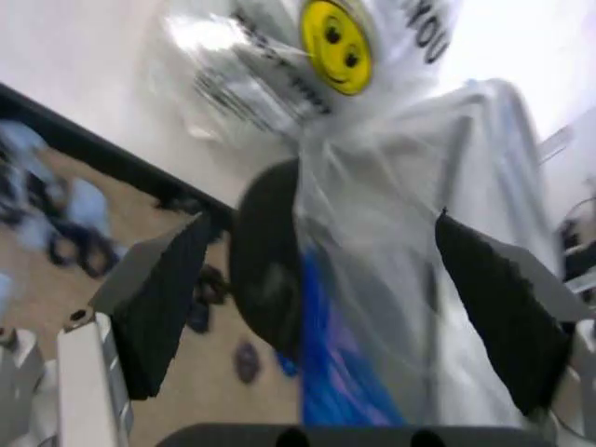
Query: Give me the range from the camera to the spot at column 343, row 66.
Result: 362 mm
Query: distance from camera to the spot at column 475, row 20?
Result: 422 mm
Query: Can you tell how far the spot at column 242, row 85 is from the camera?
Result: 360 mm
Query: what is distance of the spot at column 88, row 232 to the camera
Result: 435 mm
